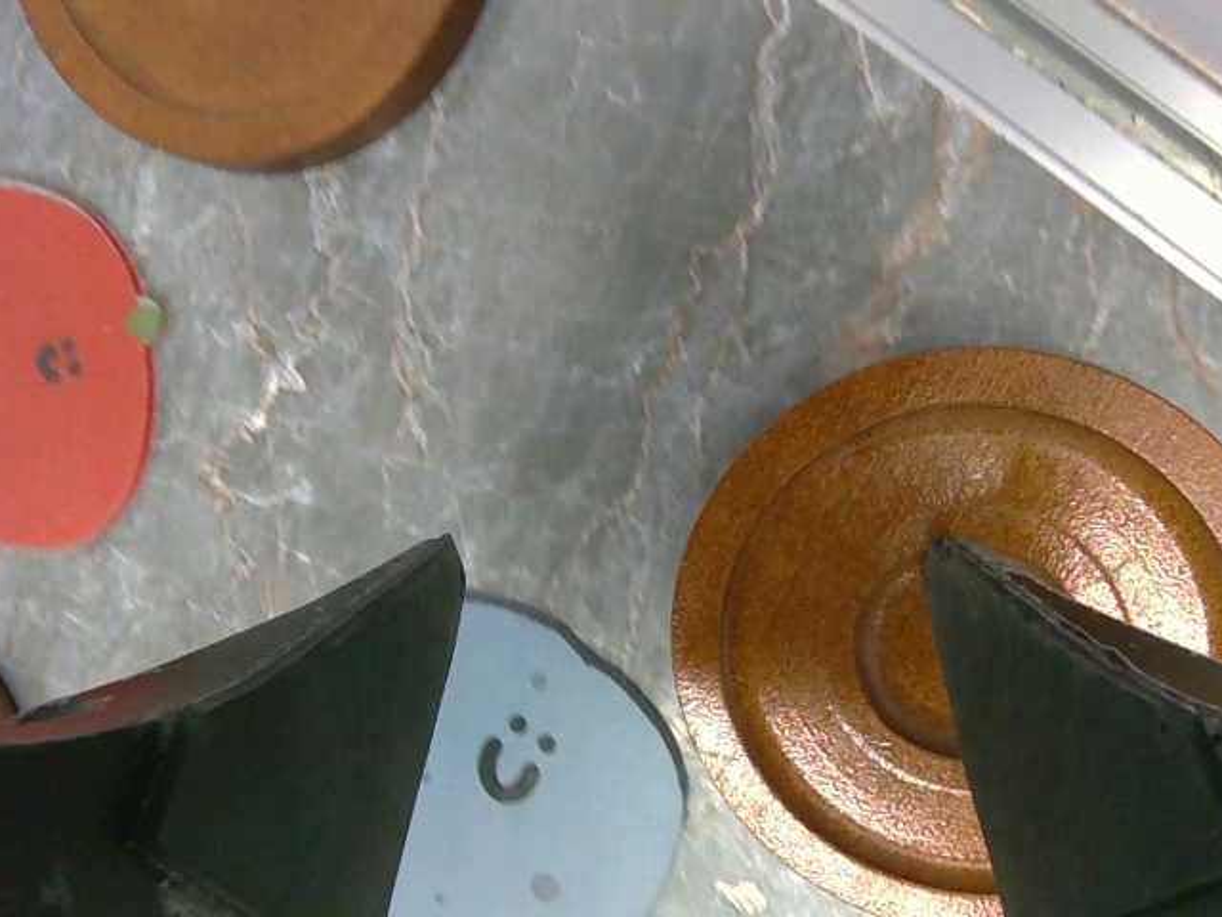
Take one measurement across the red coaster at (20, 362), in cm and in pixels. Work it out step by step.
True size ≈ 8.6 cm
Opposite edges: (22, 184), (22, 545)
Apparent size = 545 - 184 = 361 px
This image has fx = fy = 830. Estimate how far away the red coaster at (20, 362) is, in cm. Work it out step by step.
Distance = focal length · true size / apparent size = 830 · 8.6 / 361 = 19.8 cm
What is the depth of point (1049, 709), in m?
0.097
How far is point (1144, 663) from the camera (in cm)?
8.7
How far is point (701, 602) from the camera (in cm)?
15.9
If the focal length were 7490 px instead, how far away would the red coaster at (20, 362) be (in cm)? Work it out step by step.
Distance = focal length · true size / apparent size = 7490 · 8.6 / 361 = 178.4 cm
